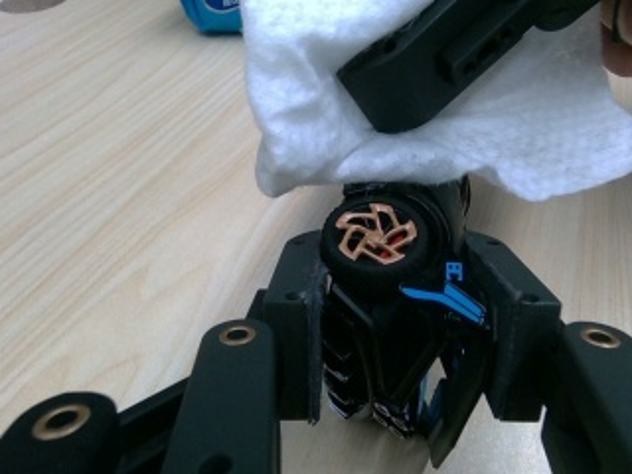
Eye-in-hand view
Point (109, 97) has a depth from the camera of 0.25m.
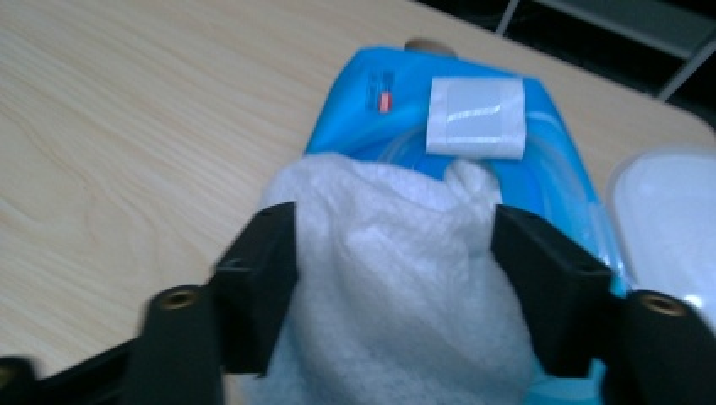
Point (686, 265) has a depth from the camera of 0.21m.
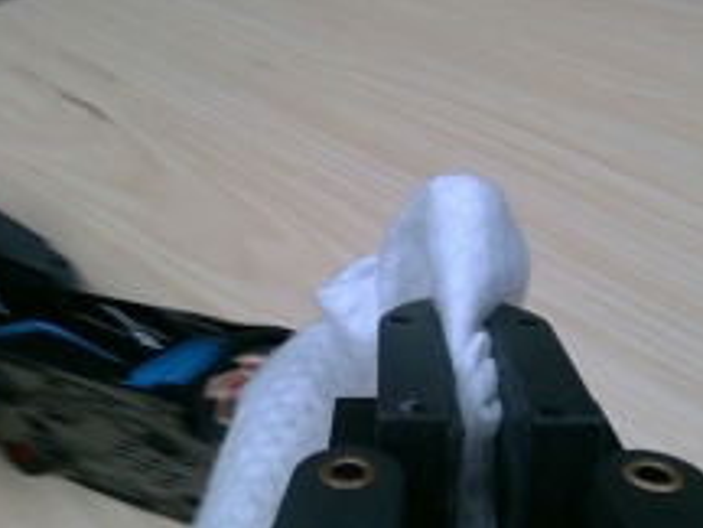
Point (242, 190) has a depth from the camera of 0.29m.
